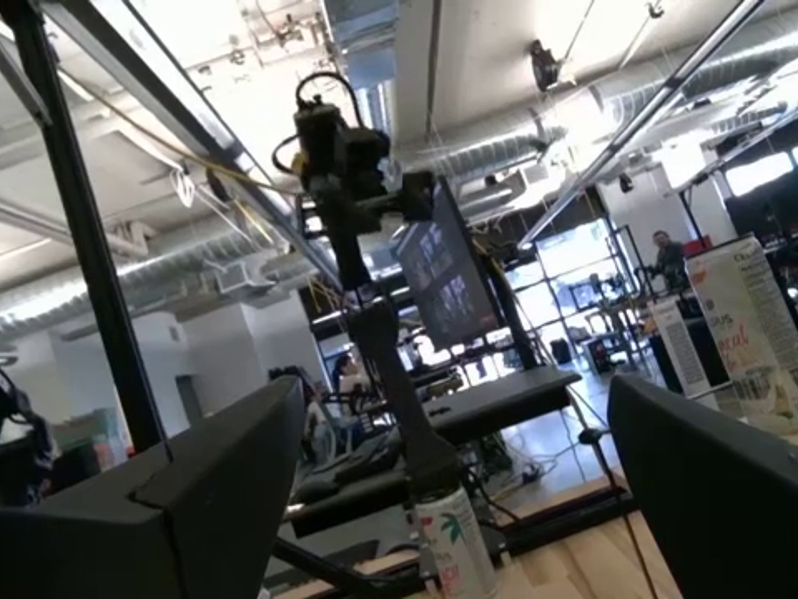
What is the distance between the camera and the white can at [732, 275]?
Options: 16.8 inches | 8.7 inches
16.8 inches
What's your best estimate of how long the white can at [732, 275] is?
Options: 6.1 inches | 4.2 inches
6.1 inches
